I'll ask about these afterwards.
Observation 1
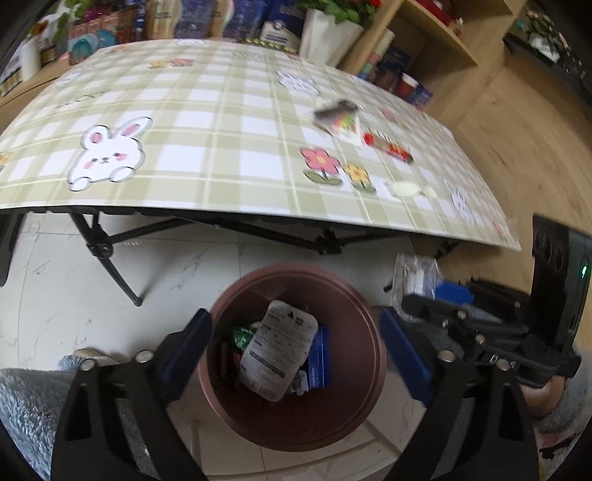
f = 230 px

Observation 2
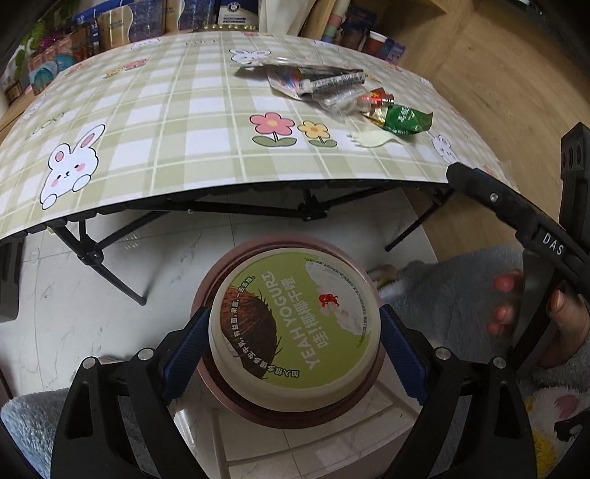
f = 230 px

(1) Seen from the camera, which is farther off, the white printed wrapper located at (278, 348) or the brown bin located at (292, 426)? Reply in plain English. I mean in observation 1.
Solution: Of the white printed wrapper located at (278, 348) and the brown bin located at (292, 426), the more remote from the camera is the white printed wrapper.
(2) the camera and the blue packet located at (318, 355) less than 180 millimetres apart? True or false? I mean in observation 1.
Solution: false
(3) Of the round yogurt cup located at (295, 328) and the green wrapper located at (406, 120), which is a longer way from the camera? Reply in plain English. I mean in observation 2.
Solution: Depth comparison of the round yogurt cup located at (295, 328) and the green wrapper located at (406, 120): the farther is the green wrapper.
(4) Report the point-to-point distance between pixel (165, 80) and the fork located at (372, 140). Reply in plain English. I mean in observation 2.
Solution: In the real scene, pixel (165, 80) and the fork located at (372, 140) are separated by 265 millimetres, point to point.
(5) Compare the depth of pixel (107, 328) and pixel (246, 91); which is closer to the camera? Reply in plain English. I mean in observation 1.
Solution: Depth-wise, of pixel (107, 328) and pixel (246, 91), the nearer is pixel (246, 91).
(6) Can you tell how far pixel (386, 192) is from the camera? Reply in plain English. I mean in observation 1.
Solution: In camera coordinates, pixel (386, 192) has a depth of 222 millimetres.
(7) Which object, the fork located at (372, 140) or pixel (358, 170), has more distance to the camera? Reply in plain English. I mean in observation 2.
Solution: Comparing how far the fork located at (372, 140) and pixel (358, 170) are from the camera, the farther is the fork located at (372, 140).
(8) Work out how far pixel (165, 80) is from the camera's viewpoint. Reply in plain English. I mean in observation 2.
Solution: Along the camera's viewing axis, pixel (165, 80) is 195 millimetres out.
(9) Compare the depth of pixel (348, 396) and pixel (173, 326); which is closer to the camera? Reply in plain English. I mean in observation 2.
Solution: From the camera's viewpoint, the closer of pixel (348, 396) and pixel (173, 326) is pixel (348, 396).
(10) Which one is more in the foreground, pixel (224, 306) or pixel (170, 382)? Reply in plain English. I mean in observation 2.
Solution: When pixel (224, 306) and pixel (170, 382) are compared by distance to the camera, the closer is pixel (170, 382).
